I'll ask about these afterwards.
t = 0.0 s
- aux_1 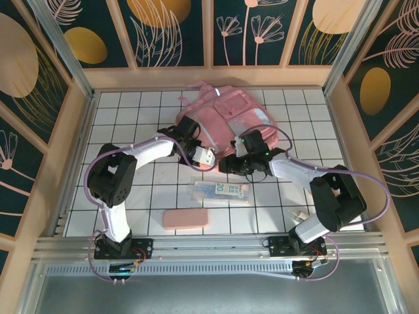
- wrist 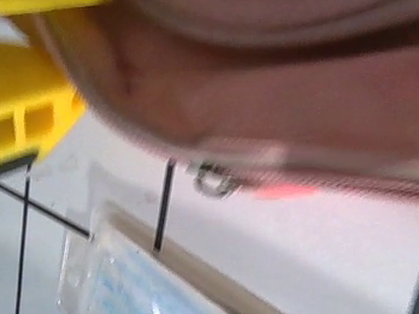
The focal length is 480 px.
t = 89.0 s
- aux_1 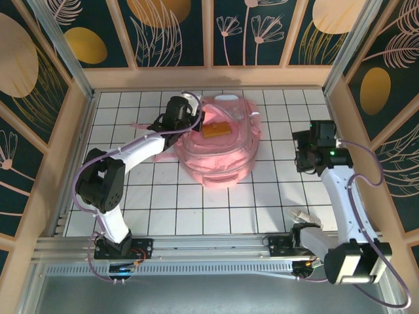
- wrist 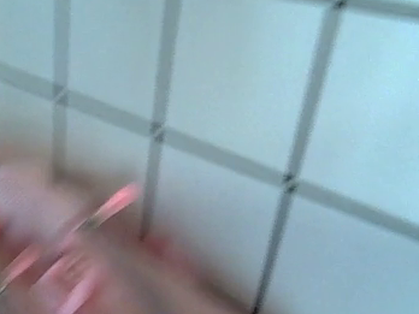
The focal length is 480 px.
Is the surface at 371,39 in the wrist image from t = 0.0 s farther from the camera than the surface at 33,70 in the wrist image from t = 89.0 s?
No

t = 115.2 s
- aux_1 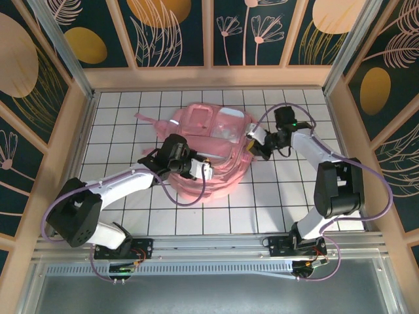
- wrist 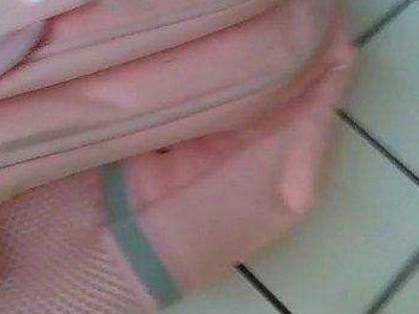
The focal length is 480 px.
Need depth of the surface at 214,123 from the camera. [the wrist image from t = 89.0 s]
11.7 inches

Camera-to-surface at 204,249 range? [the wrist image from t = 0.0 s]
7.0 inches

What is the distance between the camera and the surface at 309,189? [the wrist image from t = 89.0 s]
10.7 inches

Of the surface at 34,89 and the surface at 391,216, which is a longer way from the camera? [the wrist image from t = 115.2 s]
The surface at 391,216

